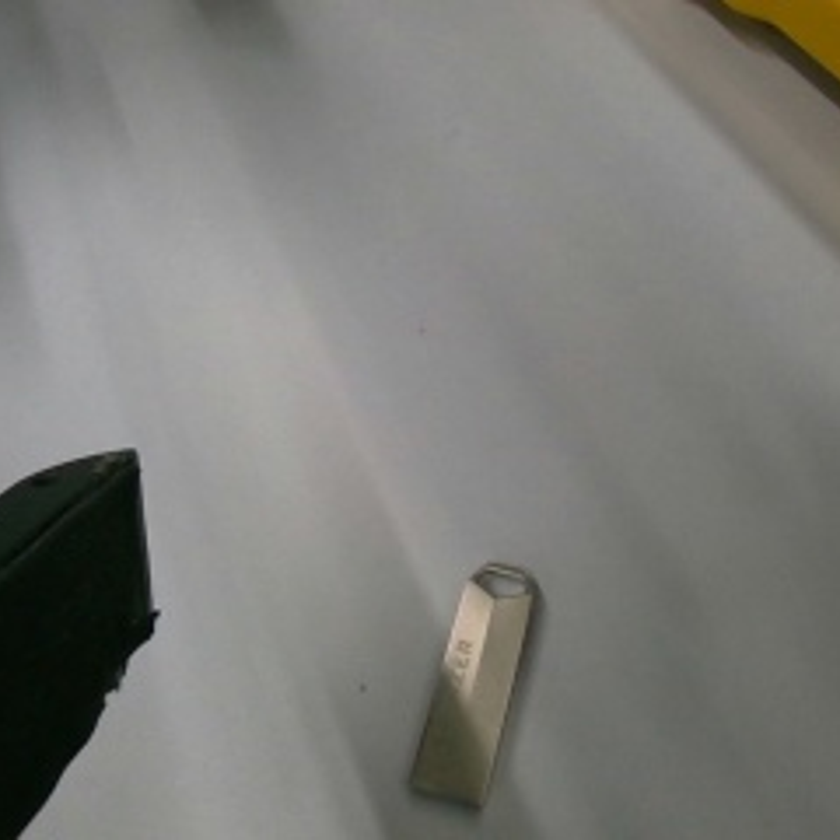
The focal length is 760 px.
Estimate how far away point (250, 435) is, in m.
0.157
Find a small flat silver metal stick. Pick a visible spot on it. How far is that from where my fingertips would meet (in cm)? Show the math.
Where the fingertips would meet: pixel (499, 464), depth: about 11.2 cm
Small flat silver metal stick: pixel (474, 684), depth: about 12.7 cm
Forward = object depth - fingertip depth = 12.7 - 11.2 = 1.5 cm
Right of the fingertips: about -0.3 cm
Down from the fingertips: about 3.8 cm
Distance = sqrt(forward^2 + right^2 + down^2) = sqrt(1.5^2 + (-0.3)^2 + 3.8^2) = 4.1 cm
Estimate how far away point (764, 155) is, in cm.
17.8
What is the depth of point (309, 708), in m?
0.130
